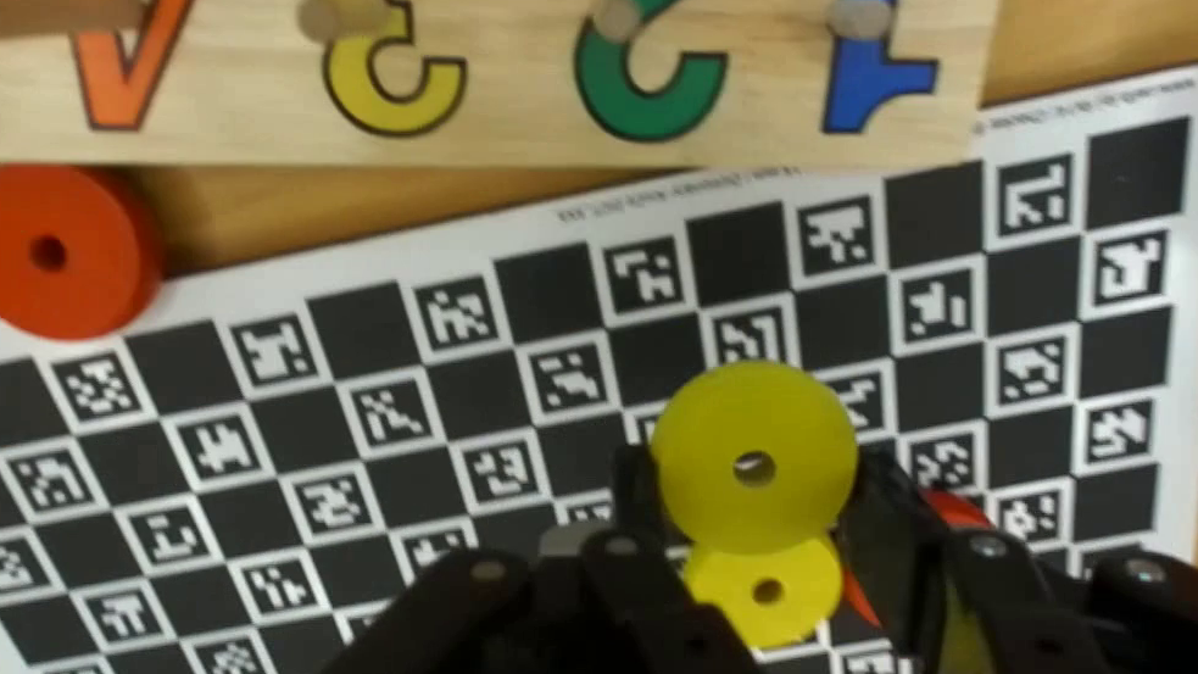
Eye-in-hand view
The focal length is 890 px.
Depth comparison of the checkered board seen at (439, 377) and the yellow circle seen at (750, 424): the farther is the checkered board.
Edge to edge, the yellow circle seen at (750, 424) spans 1.4 inches.
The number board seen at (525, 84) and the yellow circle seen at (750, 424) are 2.8 inches apart.
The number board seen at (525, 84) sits 6.2 inches from the camera.
